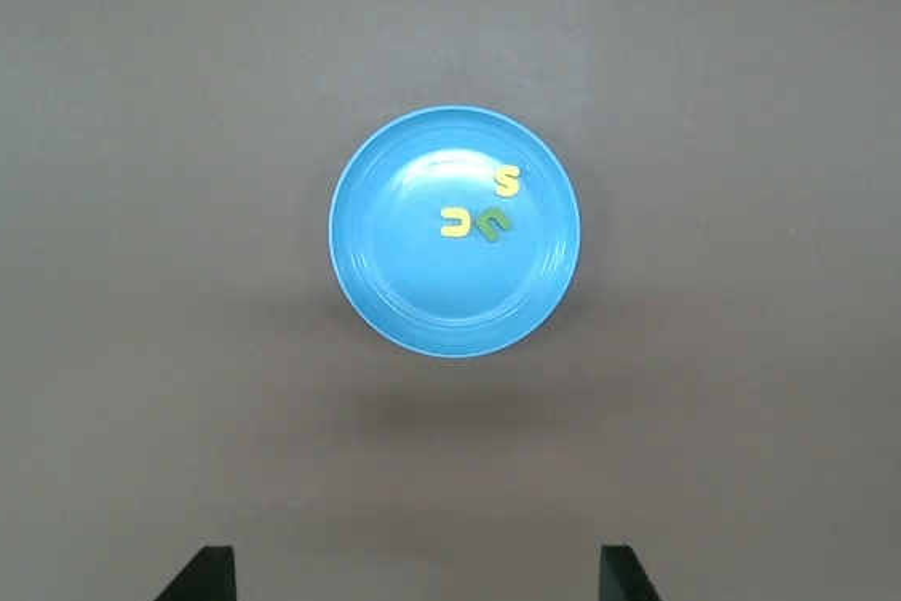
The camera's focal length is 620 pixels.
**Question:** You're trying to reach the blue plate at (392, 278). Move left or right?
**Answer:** For the blue plate at (392, 278), it's left.

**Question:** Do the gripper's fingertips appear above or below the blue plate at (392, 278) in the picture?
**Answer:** The gripper's fingertips appear below the blue plate at (392, 278) in the picture.

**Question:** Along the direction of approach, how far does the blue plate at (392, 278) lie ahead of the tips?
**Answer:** About 13.9 inches, forward only.

